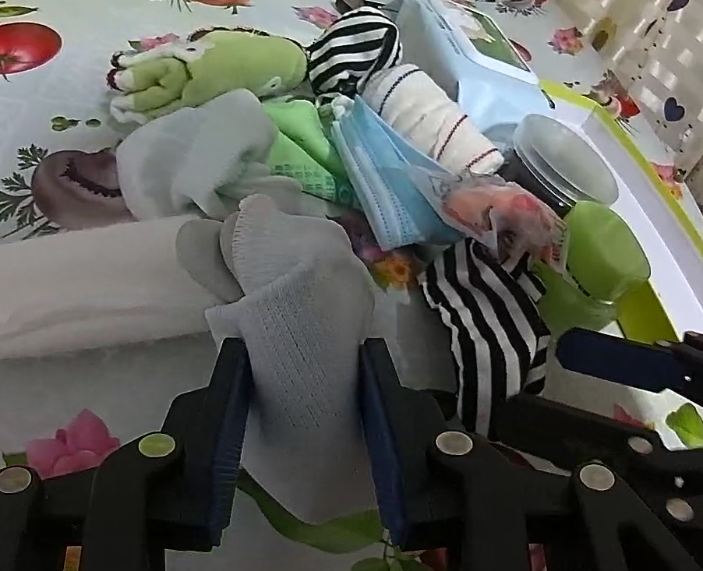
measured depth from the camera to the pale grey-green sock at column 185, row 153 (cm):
16
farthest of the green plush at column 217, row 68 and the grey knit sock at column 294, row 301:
green plush
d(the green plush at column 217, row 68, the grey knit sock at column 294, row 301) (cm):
13
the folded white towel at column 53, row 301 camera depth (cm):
12
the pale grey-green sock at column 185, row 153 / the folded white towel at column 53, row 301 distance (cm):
7
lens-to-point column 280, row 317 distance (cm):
10
